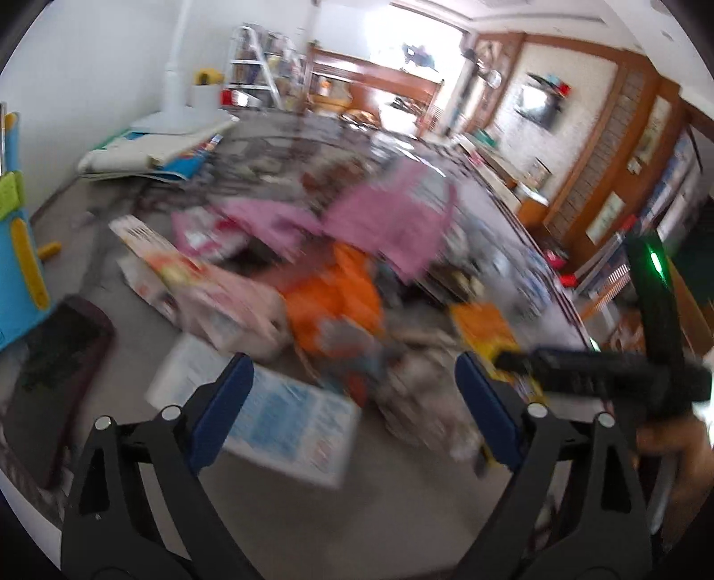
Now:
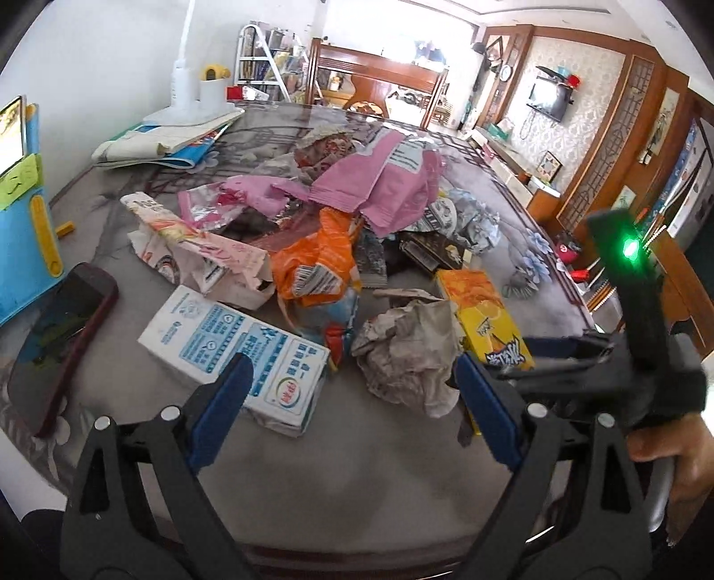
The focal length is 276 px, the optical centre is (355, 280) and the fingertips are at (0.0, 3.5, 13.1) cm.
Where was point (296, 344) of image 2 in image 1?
[325, 404]
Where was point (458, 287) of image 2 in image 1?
[473, 323]
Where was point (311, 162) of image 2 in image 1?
[320, 187]
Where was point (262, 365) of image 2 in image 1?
[290, 426]
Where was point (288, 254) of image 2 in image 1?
[305, 298]
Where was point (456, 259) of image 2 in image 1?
[465, 288]
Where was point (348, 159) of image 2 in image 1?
[365, 191]
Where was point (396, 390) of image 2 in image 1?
[419, 434]
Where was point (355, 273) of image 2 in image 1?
[378, 321]
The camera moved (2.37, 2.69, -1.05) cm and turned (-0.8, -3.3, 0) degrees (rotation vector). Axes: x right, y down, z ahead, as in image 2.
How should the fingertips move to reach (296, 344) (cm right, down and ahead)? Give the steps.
Match in image 1: (325, 404)
Lens distortion: too large to triangulate
Depth by eye ≈ 15.1 cm
Right of the camera ≈ -3.3 cm
Down from the camera ≈ 3.7 cm
From the fingertips = (right, down, depth) - fingertips = (-3.3, 3.7, 15.1) - (0.0, 3.5, 13.1) = (-3.3, 0.2, 2.0) cm
Would closing now pinch that exact spot? no
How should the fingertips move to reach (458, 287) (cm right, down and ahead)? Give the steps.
Match in image 1: (473, 323)
Lens distortion: too large to triangulate
Depth by eye ≈ 21.2 cm
Right of the camera ≈ 8.4 cm
Down from the camera ≈ 0.6 cm
From the fingertips = (right, down, depth) - fingertips = (8.4, 0.6, 21.2) - (0.0, 3.5, 13.1) = (8.4, -2.9, 8.1) cm
Would closing now pinch that exact spot? no
